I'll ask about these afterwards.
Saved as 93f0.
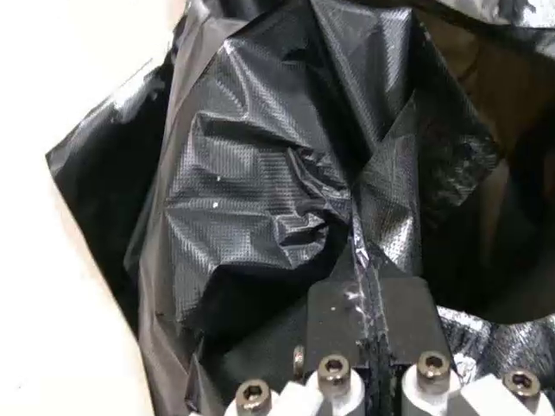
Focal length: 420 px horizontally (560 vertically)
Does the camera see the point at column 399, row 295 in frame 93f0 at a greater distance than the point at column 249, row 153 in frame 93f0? No.
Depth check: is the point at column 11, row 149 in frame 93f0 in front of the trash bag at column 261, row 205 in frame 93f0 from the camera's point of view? No.
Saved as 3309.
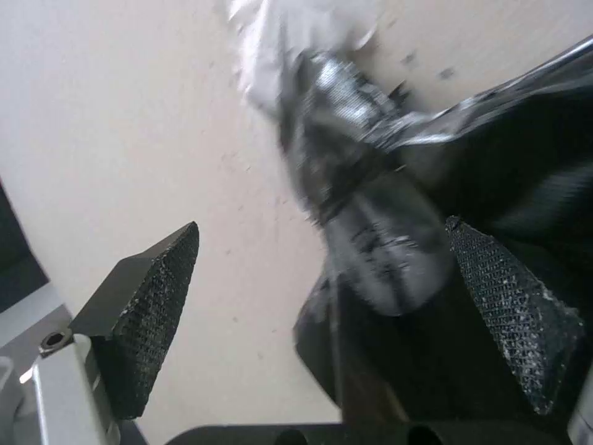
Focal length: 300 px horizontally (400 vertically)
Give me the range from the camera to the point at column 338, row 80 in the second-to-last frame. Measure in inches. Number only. 6.2
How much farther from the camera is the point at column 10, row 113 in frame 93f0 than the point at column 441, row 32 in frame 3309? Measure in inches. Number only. 5.9
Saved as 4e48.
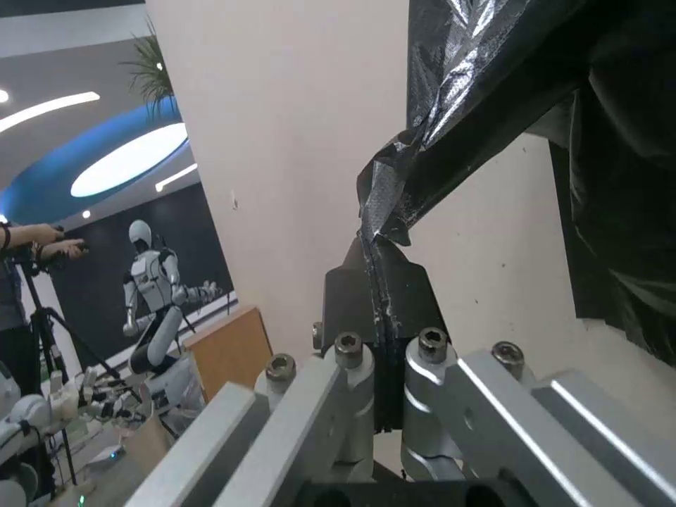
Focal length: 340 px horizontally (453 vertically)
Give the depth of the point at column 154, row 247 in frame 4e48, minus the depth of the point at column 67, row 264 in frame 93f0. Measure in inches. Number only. 101.4
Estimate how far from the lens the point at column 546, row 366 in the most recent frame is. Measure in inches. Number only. 17.9
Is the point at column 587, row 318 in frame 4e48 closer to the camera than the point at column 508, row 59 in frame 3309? No.
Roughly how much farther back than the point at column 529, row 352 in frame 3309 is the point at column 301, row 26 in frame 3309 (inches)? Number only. 2.5
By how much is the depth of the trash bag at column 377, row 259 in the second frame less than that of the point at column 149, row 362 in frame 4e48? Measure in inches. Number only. 91.5
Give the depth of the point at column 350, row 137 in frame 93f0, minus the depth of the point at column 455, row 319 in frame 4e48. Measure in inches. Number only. -16.2
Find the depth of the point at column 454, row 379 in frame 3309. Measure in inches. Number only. 5.4
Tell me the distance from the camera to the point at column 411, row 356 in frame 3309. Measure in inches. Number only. 5.7
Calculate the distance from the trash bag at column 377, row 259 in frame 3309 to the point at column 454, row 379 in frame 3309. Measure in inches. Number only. 2.1
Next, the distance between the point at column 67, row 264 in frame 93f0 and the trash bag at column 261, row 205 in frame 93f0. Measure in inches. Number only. 7.7
